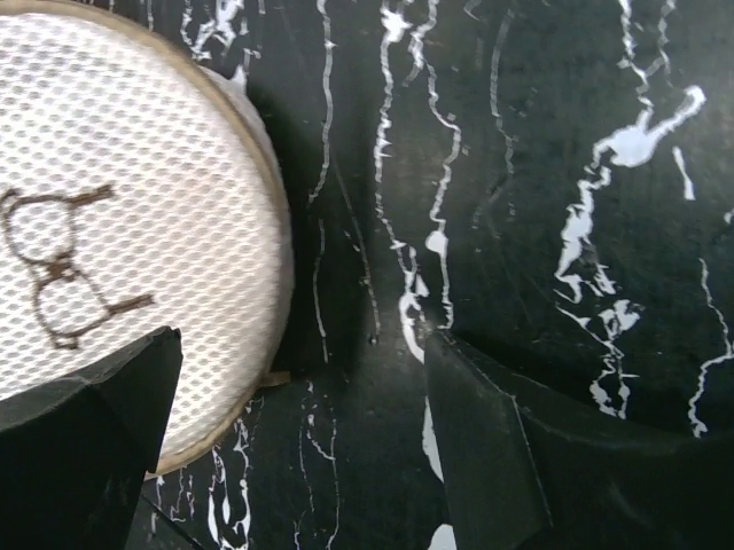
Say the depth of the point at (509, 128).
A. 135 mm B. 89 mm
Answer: A.
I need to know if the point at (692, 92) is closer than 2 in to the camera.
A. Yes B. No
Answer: B.
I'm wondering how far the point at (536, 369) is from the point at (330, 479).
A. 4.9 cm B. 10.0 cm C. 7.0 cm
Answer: B.
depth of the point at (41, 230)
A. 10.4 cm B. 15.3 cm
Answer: B.
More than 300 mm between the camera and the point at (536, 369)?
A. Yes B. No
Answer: B.
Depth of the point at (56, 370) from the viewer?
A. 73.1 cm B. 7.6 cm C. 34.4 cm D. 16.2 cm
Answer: D.
